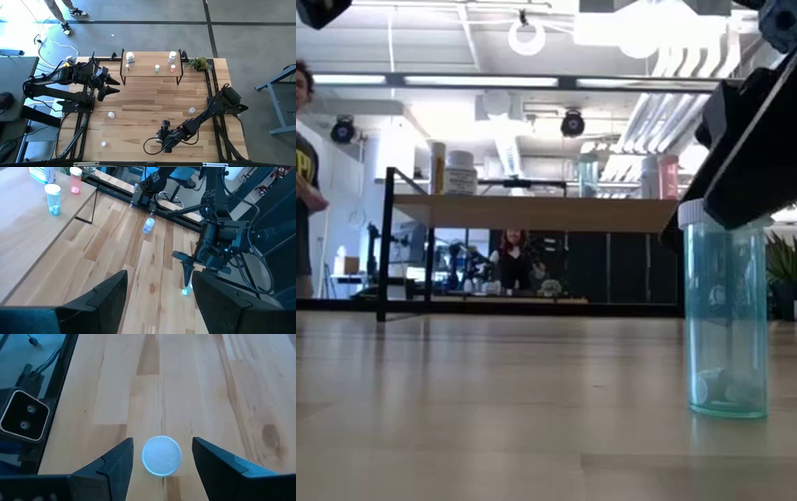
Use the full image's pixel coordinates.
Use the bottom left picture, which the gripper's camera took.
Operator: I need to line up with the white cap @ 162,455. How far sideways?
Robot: left: 3mm
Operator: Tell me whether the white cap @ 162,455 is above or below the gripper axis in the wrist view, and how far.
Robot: down: 4mm
